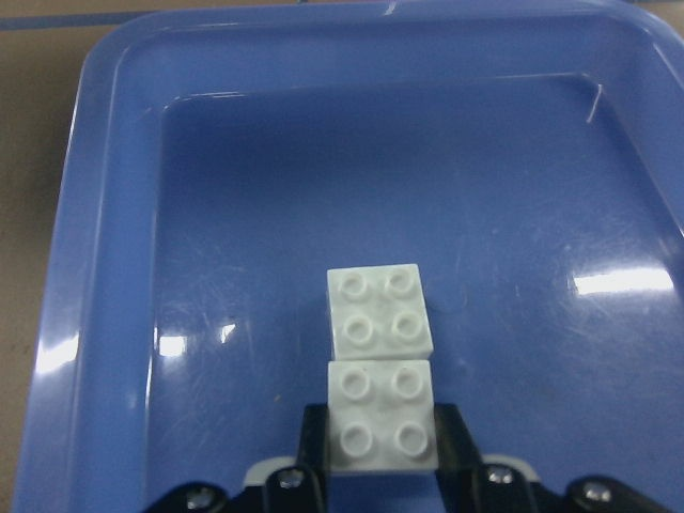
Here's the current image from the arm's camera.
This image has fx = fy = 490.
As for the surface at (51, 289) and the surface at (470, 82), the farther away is the surface at (470, 82).
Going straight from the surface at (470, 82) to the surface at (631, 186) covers four inches.
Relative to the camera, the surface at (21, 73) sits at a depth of ten inches.
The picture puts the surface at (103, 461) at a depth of six inches.
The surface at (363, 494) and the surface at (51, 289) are five inches apart.
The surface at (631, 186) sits nine inches from the camera.
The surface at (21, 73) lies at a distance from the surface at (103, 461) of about eight inches.
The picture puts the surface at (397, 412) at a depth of six inches.
